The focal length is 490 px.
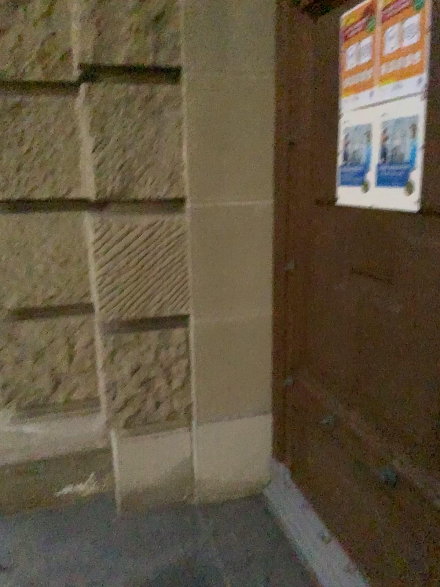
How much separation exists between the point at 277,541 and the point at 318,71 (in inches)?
75.5

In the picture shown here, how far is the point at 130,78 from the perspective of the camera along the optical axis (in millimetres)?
1952

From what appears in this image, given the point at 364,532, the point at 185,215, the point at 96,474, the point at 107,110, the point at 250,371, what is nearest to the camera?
the point at 364,532

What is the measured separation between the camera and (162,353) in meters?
2.19

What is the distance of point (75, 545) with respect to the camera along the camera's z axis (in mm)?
2133

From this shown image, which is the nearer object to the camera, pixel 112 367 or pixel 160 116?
pixel 160 116

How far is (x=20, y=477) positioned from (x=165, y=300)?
1171mm

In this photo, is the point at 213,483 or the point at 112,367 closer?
the point at 112,367

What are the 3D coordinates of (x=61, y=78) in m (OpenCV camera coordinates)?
(-0.70, -0.93, 2.16)

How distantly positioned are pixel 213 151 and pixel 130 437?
1.35m

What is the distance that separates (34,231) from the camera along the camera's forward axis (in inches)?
89.4

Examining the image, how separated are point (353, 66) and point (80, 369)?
1.84m

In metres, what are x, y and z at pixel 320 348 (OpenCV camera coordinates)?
(0.40, 0.24, 1.93)

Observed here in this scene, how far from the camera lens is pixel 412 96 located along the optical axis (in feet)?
4.26

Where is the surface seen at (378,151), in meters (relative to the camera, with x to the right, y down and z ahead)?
(0.48, -0.41, 1.47)

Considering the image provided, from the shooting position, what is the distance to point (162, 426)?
2312 mm

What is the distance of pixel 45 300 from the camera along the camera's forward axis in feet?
7.68

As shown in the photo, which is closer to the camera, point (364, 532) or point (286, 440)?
point (364, 532)

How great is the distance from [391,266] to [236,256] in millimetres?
827

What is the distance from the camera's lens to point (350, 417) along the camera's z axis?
173 centimetres

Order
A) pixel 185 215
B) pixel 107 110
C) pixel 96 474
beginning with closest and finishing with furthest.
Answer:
pixel 107 110
pixel 185 215
pixel 96 474

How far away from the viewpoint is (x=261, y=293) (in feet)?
7.29

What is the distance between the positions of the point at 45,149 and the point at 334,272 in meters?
1.40
